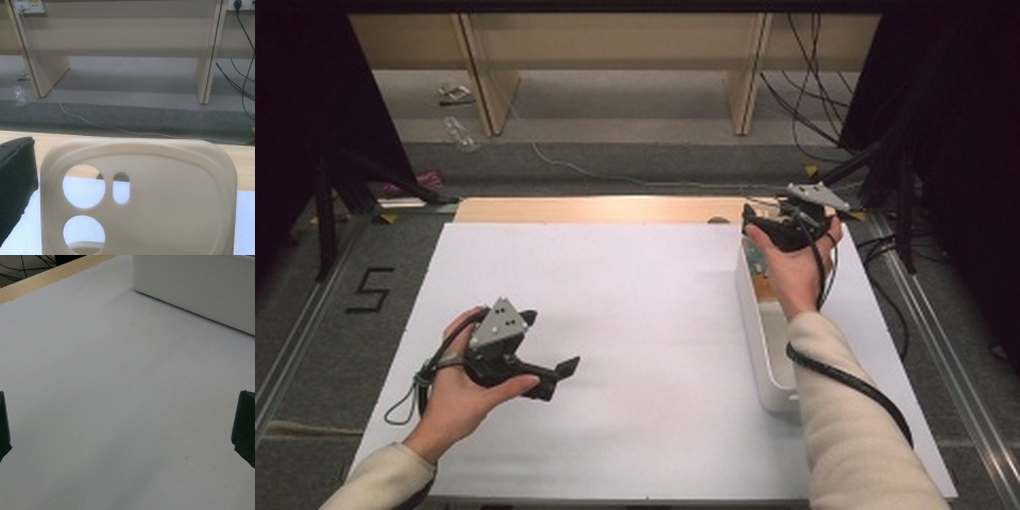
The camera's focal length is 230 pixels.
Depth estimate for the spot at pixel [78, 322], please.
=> 13.6 inches
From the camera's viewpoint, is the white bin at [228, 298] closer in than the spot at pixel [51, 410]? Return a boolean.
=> false
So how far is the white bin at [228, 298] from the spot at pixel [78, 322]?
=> 8.3 inches
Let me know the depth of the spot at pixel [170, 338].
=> 13.1 inches
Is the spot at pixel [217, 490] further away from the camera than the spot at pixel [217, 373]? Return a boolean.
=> false
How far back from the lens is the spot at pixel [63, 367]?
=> 11.0 inches
